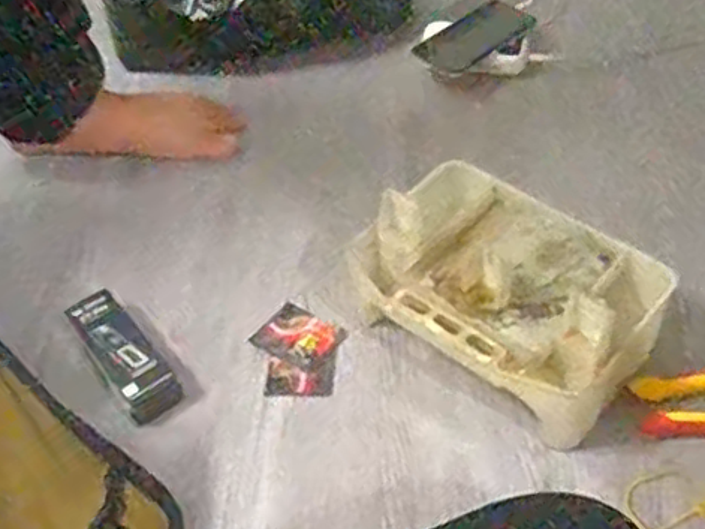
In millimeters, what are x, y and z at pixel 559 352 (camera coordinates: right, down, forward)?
(160, 69, 663)

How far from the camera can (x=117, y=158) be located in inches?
37.45

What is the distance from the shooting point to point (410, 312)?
682 mm

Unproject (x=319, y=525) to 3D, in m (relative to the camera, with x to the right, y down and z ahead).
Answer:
(-0.025, 0.201, 0.679)

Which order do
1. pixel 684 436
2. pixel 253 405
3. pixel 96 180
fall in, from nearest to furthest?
pixel 684 436 → pixel 253 405 → pixel 96 180

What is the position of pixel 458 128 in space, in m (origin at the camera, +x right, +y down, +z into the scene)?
(0.123, -0.157, 0.986)

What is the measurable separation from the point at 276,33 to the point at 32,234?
359mm

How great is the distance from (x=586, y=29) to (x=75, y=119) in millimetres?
611

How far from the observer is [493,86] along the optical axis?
1008 mm

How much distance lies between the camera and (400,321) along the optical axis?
2.236 feet

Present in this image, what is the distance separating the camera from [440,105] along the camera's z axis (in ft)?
3.287

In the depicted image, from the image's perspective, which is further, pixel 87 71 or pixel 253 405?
pixel 87 71

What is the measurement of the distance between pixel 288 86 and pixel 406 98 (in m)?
0.140

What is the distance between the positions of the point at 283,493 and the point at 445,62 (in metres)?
0.562

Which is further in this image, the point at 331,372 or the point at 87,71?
the point at 87,71

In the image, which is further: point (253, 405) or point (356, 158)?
point (356, 158)

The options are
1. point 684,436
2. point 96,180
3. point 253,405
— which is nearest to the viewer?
point 684,436

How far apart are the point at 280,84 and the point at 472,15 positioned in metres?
0.257

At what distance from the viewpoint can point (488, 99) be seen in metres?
1.000

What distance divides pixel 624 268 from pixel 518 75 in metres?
0.380

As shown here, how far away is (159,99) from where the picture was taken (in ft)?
3.215

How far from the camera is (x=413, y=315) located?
0.681 meters

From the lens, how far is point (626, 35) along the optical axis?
3.392 feet
